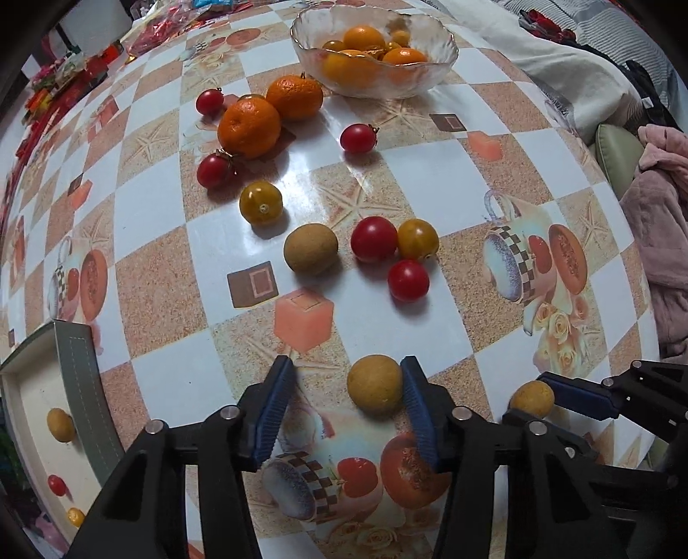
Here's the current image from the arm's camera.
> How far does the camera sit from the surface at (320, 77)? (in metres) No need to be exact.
I'd say 0.14 metres.
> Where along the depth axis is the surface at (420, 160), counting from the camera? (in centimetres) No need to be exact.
Estimated at 15 centimetres.
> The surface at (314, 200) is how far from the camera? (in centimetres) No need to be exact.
About 14 centimetres from the camera.
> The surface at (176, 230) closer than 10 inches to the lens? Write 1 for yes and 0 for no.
1
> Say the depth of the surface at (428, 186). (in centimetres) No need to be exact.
Somewhere near 15 centimetres.
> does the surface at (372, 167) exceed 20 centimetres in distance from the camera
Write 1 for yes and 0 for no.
0
